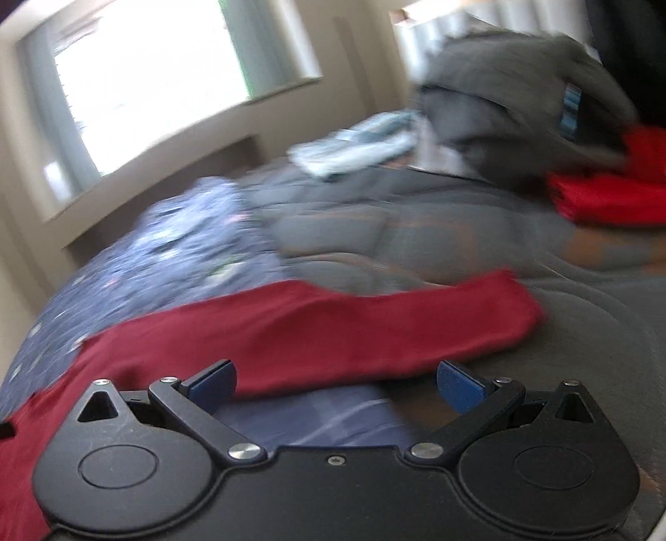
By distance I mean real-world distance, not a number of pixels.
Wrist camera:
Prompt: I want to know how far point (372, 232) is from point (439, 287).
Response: About 6.6 inches

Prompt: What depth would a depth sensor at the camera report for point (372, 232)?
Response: About 17.2 inches

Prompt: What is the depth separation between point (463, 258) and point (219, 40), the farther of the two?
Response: About 50.1 inches

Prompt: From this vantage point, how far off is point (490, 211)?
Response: About 14.8 inches

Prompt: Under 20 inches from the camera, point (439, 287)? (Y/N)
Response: Y

